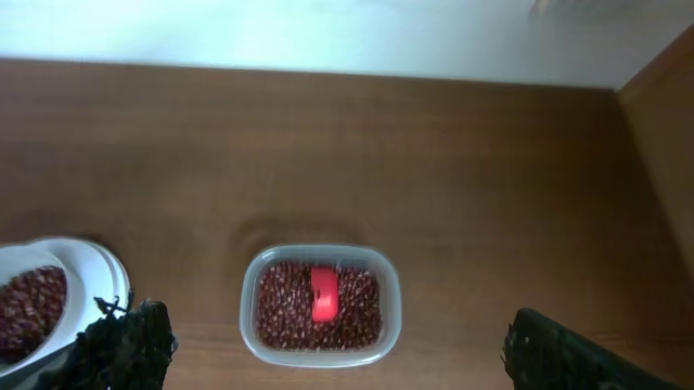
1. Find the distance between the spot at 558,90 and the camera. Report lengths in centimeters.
60.4 centimetres
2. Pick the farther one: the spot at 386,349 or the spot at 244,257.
The spot at 244,257
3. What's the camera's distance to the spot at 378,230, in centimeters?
47.0 centimetres
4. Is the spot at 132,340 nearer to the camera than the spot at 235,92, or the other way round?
The spot at 132,340
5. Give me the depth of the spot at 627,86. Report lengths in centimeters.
60.3 centimetres
